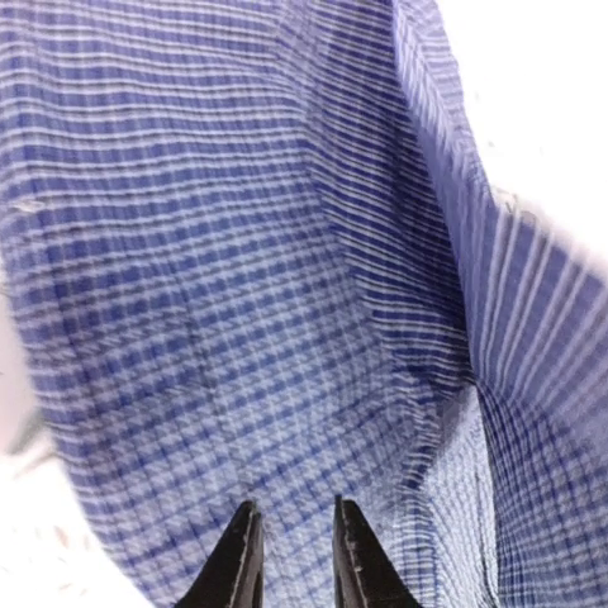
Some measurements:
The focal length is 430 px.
The cloth at pixel 283,304 — depth (inches)? Digits only.
6.1
In the gripper's frame, what is the left/right and up/down move toward the cloth at pixel 283,304 (inches)? Digits only. Use signs: + is right and up.
(-0.2, 0.7)
